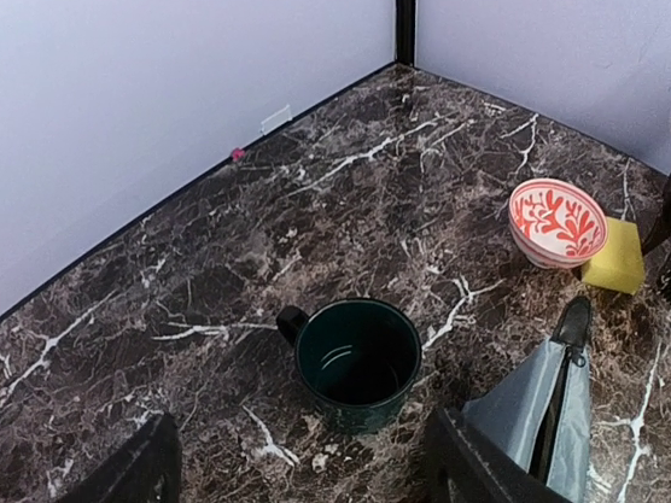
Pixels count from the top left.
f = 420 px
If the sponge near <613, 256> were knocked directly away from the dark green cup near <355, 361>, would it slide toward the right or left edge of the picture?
Right
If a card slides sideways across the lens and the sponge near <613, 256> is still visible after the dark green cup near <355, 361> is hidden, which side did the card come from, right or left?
Left
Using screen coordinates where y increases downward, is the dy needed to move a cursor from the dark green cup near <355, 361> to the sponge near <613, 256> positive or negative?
Negative
